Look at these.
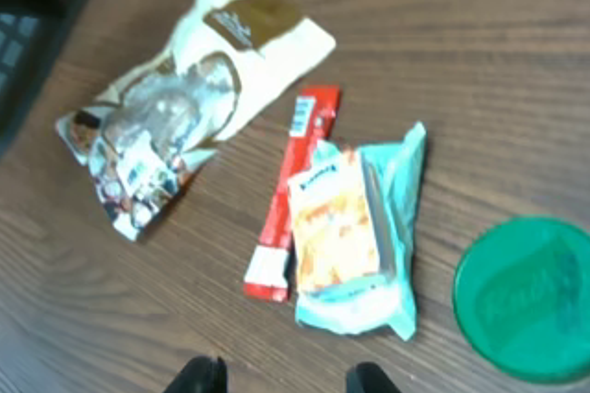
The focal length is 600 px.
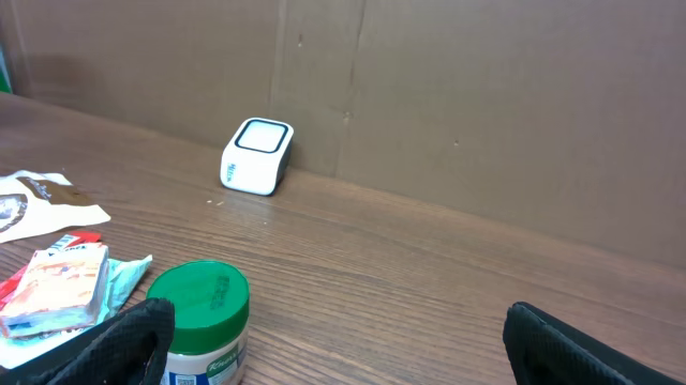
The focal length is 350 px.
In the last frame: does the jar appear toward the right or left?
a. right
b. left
b
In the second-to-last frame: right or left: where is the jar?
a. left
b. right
b
